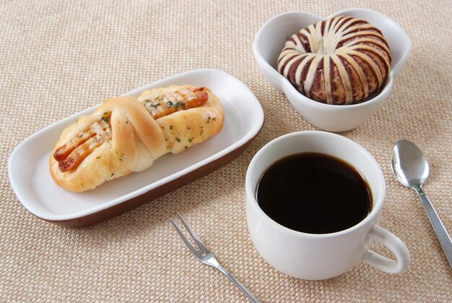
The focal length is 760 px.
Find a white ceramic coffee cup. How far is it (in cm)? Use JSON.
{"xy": [325, 245], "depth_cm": 44.2}
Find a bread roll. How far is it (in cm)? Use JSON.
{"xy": [133, 134], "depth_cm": 54.1}
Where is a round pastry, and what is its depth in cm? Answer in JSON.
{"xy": [336, 61], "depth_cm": 55.8}
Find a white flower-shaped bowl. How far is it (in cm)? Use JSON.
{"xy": [312, 107], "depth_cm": 56.3}
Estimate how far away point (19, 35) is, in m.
0.684
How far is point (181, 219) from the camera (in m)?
0.528
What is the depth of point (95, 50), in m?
0.669
